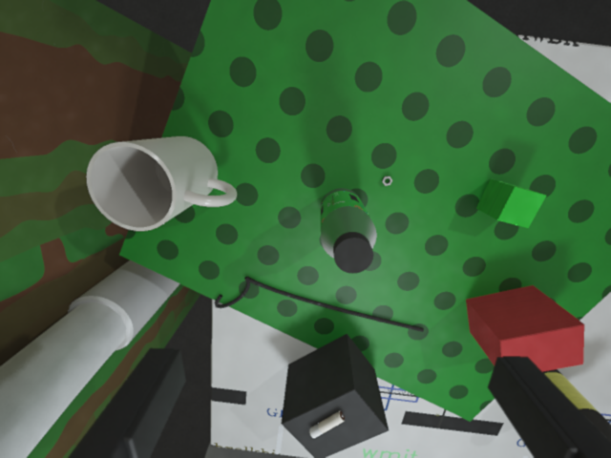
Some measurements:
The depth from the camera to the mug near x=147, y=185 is 31.5 centimeters.
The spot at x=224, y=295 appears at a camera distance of 39.4 centimeters.
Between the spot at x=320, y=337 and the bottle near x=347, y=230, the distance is 23.2 centimeters.
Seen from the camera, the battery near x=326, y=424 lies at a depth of 32.8 centimeters.
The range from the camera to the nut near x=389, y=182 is 33.1 centimeters.
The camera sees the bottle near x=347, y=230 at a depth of 23.5 centimeters.
